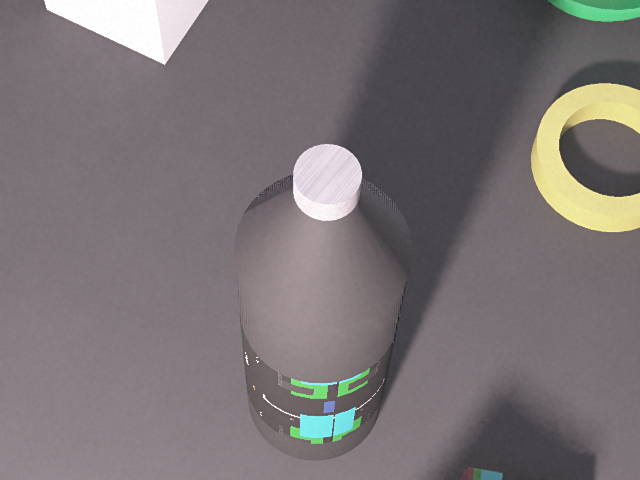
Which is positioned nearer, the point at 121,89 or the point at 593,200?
the point at 593,200

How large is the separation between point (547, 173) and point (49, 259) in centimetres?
34.8

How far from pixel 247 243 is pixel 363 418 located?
0.200 m

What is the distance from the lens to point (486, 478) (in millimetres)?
794

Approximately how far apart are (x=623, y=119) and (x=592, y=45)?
0.226 feet

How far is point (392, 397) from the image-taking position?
845mm

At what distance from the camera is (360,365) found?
67.5 centimetres

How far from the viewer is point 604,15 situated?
92.3cm

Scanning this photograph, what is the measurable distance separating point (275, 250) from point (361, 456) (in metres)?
0.270

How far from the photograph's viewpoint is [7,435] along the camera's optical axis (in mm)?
829

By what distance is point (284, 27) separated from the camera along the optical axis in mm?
965

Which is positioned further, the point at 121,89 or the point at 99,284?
the point at 121,89

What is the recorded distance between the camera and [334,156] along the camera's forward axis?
566 mm

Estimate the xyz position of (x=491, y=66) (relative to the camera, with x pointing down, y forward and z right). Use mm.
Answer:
(-129, 955, 127)

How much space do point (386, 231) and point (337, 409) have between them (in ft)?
0.526

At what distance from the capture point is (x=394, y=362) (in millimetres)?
855

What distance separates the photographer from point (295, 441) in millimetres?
792

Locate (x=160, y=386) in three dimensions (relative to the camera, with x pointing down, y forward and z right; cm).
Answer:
(9.6, 84.5, -10.5)

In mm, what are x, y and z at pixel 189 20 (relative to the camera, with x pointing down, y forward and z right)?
(-163, 955, -97)

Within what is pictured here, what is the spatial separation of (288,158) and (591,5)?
10.39 inches
